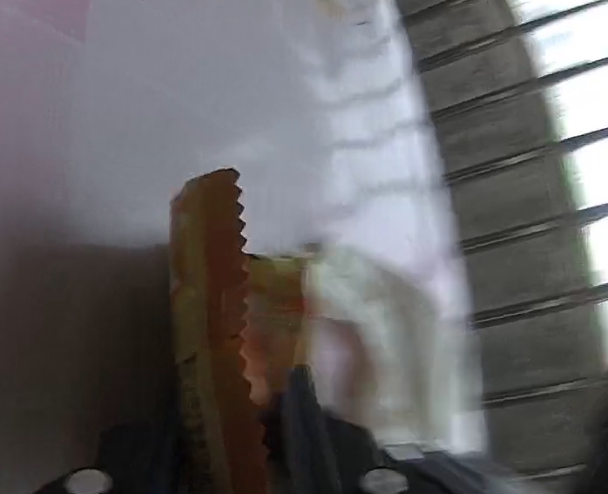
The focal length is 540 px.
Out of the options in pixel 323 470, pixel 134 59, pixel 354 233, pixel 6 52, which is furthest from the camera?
pixel 354 233

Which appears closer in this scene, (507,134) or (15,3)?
(15,3)

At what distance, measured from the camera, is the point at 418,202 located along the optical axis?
35.8 centimetres

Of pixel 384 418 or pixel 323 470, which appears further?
pixel 384 418

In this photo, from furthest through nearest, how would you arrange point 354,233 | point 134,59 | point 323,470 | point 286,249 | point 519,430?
point 519,430
point 354,233
point 286,249
point 134,59
point 323,470

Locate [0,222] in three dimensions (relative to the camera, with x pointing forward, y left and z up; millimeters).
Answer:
(105, 66, 6)

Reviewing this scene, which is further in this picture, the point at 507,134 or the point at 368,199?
the point at 507,134

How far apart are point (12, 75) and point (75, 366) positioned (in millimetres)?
74

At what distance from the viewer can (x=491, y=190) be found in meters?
1.125

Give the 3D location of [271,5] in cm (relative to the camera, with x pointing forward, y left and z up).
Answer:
(25.4, 1.4, 12.2)

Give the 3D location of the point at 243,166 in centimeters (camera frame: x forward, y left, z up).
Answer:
(19.3, 2.2, 2.9)

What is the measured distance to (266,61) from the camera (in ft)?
0.758

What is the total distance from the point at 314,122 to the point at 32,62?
0.153 m

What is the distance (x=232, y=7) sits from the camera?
0.722 feet

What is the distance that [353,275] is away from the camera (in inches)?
9.17

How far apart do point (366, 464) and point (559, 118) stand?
1.155 meters

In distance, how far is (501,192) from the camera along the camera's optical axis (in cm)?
111.0

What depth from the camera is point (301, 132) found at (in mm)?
241

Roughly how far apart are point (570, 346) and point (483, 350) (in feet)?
0.610

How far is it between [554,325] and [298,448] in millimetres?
1048

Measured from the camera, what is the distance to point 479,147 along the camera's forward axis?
3.795 feet

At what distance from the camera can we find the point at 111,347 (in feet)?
0.406

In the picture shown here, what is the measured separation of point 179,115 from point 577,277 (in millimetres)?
1014
